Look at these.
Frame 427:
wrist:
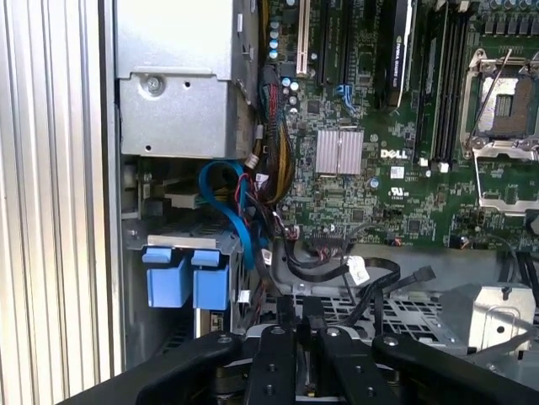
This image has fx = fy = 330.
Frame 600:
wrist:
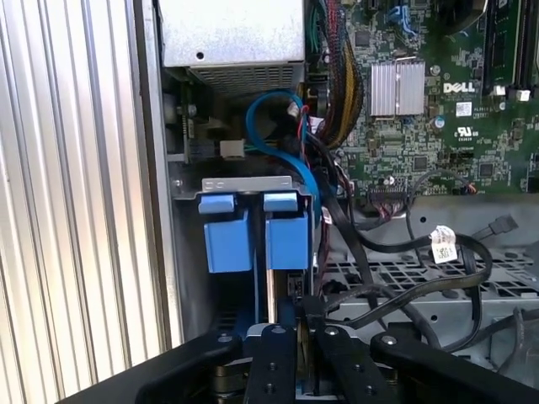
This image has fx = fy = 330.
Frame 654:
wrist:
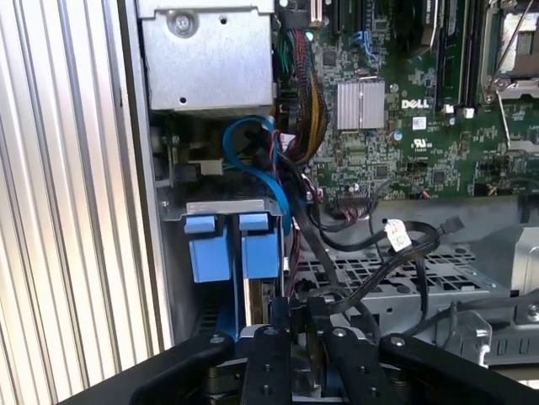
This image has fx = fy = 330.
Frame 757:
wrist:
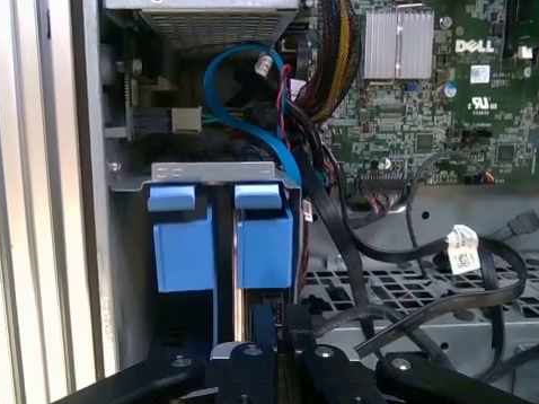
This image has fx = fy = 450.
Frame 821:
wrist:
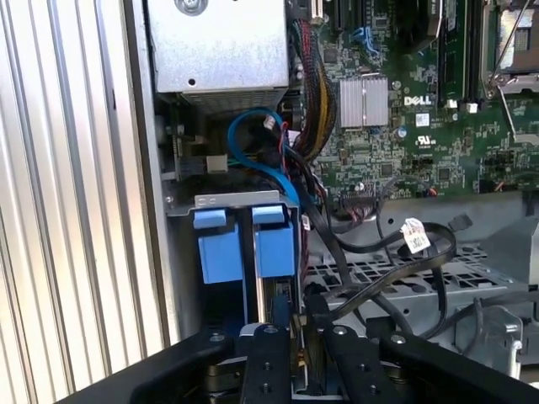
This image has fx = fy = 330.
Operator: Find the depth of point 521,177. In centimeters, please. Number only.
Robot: 32.6
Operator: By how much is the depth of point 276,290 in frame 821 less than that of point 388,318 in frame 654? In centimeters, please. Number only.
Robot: 8.1
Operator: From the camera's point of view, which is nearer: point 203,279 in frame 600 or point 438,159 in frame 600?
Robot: point 203,279 in frame 600
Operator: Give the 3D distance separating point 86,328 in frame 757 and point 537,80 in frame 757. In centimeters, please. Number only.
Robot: 36.4
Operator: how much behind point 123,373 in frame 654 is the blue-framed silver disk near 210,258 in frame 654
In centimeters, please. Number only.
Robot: 10.7
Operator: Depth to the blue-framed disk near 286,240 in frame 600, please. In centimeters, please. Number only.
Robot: 16.6
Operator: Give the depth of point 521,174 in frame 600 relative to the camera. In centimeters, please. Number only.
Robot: 29.0
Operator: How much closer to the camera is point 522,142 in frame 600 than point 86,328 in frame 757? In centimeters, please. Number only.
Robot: 4.5
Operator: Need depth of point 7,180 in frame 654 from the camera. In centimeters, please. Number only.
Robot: 33.6
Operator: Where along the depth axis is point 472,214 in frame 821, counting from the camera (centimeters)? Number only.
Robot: 34.1
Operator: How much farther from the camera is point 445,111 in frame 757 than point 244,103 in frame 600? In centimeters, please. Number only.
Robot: 5.9
